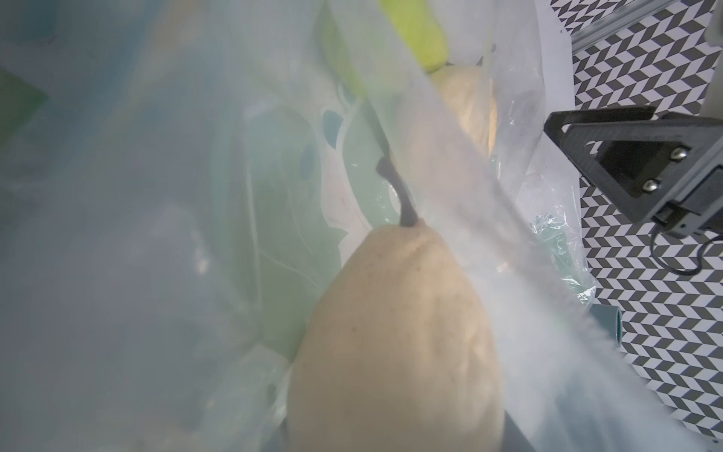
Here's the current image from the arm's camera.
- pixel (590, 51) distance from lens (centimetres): 61.7
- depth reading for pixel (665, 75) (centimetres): 53.5
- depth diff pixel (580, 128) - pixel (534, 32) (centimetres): -29.2
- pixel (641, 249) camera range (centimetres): 58.9
